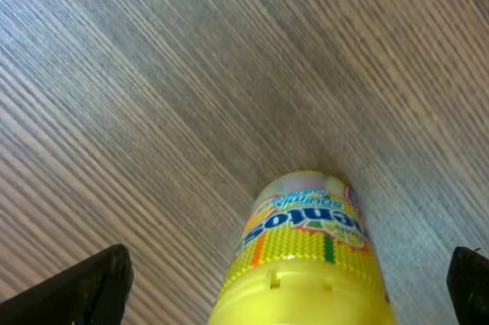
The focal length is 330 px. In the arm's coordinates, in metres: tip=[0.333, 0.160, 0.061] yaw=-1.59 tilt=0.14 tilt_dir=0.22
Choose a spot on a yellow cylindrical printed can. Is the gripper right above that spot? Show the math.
Yellow cylindrical printed can: pixel (305, 279)
Going straight down, the gripper lands at: (289, 258)
Offset right in the image ≈ 0.005 m
Offset up in the image ≈ -0.003 m
Image right, in the arm's axes = (cos(yaw), sin(yaw)) = (cos(-1.59), sin(-1.59)) = (-0.019, -1.000)
Image up, in the arm's axes = (-sin(yaw), cos(yaw)) = (1.000, -0.019)
Move = offset right × image right + offset up × image up = 0.005 × (-0.019, -1.000) + (-0.003) × (1.000, -0.019) = (-0.003, -0.005) m
New position = tip + move = (0.333, 0.160) + (-0.003, -0.005) = (0.330, 0.155) m
Distance to move = √((-0.003)² + (-0.005)²) = 0.006 m
Lined up (within 0.02 m)? 0.006 < 0.02, so yes
